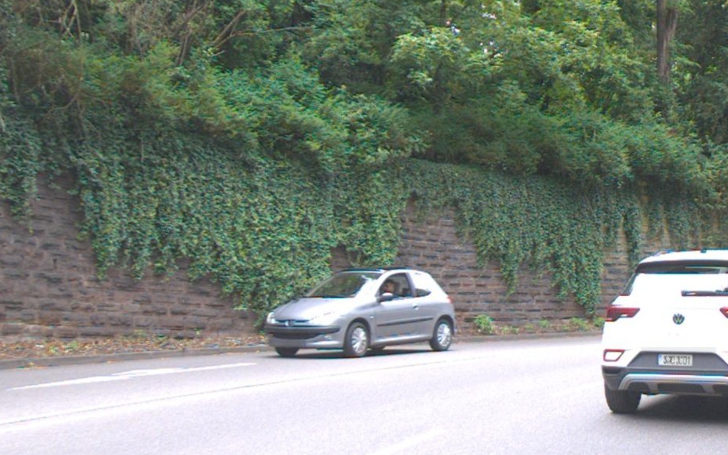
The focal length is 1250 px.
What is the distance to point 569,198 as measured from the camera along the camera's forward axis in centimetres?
3127

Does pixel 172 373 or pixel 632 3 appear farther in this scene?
pixel 632 3

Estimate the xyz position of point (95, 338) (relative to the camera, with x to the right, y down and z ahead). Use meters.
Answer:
(-4.39, 1.74, 21.15)

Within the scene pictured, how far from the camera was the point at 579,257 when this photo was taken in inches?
1228

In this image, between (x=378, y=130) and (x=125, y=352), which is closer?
(x=125, y=352)

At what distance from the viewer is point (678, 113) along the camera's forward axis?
131 ft

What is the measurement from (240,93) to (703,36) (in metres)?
19.0

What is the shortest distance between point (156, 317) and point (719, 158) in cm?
1965

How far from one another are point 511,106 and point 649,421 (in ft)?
76.8

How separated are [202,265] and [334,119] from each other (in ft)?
15.5

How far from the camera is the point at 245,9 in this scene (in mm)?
25157

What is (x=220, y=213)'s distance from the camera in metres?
23.5

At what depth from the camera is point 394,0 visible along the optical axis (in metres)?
28.7

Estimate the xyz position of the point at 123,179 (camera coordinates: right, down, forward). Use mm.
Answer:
(-4039, -770, 21727)

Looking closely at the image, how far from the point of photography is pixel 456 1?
33503 mm

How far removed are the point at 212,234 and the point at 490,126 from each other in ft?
31.5

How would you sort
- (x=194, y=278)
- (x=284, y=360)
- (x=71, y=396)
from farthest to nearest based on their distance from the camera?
(x=194, y=278) > (x=284, y=360) > (x=71, y=396)

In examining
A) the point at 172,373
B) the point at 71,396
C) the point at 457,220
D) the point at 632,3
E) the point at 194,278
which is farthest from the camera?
the point at 632,3

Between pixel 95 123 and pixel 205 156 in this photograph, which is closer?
pixel 95 123

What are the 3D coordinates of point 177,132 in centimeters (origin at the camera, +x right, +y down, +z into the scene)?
(-333, -162, 2301)

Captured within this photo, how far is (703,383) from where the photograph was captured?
1071cm

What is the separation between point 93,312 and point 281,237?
15.0ft

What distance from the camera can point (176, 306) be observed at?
2264cm
